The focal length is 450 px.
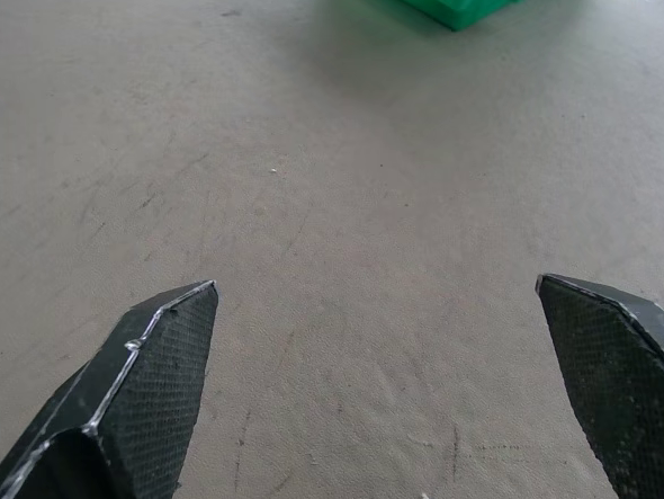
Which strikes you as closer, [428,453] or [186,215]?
[428,453]

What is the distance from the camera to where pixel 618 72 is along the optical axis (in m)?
0.193

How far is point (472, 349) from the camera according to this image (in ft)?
0.397

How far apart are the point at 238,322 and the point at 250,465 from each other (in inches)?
1.45

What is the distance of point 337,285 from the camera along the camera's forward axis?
0.131 metres

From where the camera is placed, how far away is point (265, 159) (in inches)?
6.22

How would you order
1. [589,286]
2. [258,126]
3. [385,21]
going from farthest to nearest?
[385,21] → [258,126] → [589,286]

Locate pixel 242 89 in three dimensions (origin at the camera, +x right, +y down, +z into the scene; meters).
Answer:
(-0.036, -0.064, 0.178)

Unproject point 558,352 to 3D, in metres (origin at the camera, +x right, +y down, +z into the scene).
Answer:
(0.048, 0.022, 0.093)

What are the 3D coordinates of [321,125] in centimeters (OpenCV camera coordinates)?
(-0.4, -4.7, 16.8)

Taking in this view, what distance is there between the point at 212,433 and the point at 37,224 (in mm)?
88

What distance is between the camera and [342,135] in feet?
0.543

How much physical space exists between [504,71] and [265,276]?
0.462 ft

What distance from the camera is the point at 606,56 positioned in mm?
199

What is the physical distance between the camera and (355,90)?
18.0 centimetres

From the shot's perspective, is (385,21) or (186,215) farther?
(385,21)

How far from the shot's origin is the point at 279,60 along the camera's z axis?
0.190m

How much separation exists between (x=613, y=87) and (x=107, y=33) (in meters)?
0.223

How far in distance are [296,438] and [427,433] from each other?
0.032 metres

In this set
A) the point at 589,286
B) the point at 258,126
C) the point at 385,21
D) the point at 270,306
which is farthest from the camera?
the point at 385,21

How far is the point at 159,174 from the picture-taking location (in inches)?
5.99

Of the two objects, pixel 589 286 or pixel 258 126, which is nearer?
pixel 589 286

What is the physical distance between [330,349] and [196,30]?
161 mm
